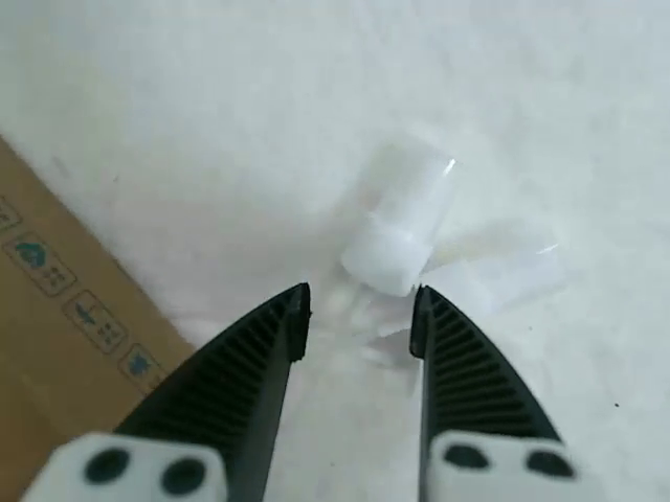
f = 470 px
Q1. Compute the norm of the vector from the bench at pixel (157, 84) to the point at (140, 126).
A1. 16 millimeters

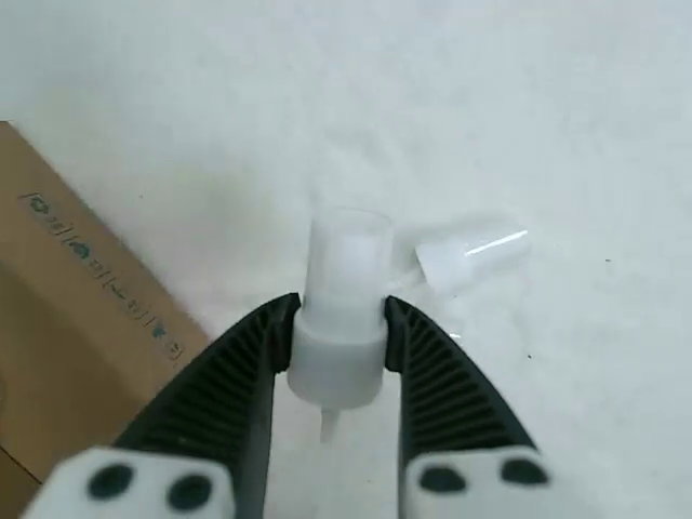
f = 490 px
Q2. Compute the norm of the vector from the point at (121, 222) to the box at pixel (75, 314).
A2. 61 millimeters

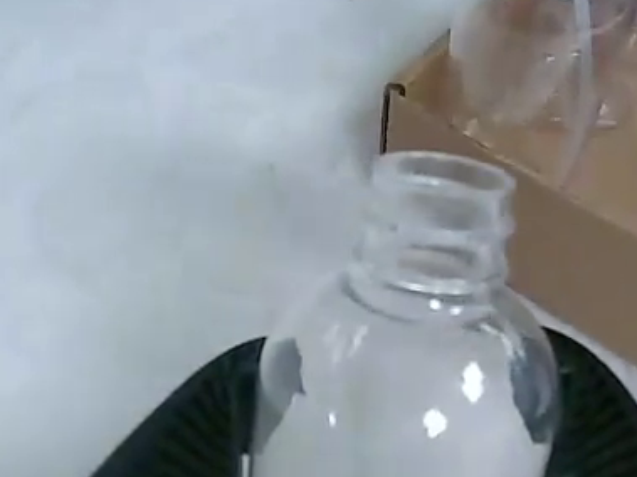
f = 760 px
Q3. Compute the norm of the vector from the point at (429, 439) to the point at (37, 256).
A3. 173 millimeters

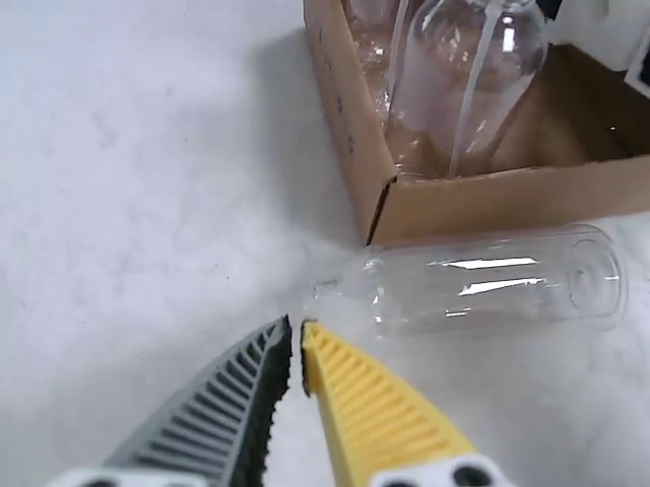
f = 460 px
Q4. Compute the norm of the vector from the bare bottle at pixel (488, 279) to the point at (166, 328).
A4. 131 millimeters

